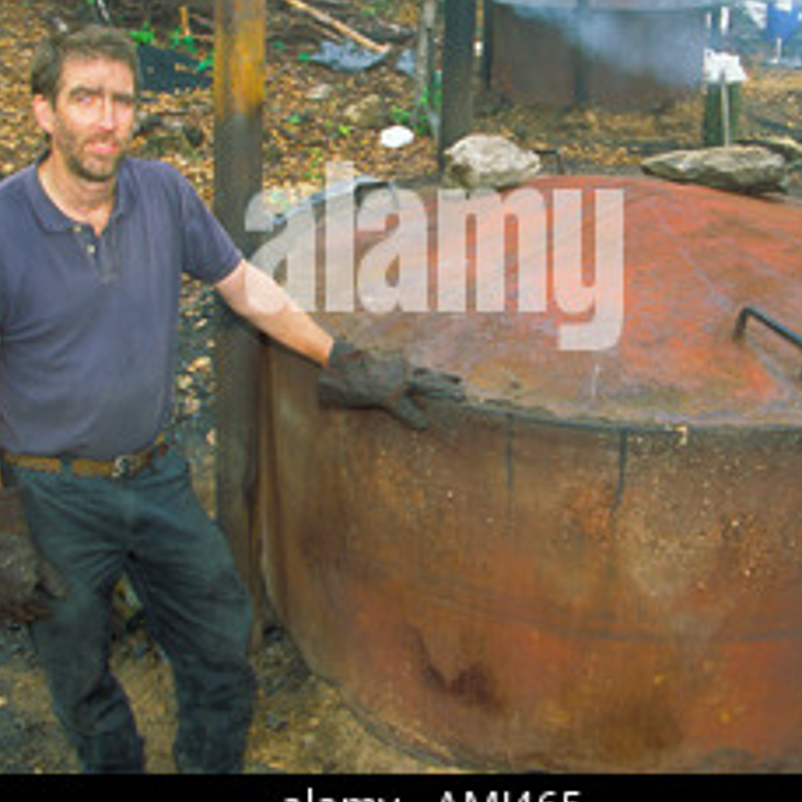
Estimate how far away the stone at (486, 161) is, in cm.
443.4
